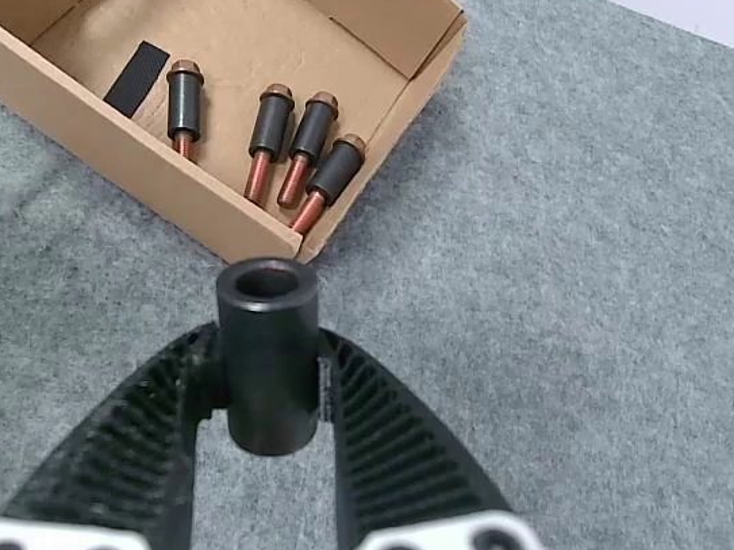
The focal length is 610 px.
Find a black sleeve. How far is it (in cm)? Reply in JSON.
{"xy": [269, 356], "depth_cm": 12.0}
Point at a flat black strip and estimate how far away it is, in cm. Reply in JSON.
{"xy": [137, 79], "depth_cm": 34.4}
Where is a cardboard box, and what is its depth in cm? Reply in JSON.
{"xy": [156, 180], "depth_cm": 28.9}
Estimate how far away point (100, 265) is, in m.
0.31
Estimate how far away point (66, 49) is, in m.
0.34
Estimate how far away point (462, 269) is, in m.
0.37
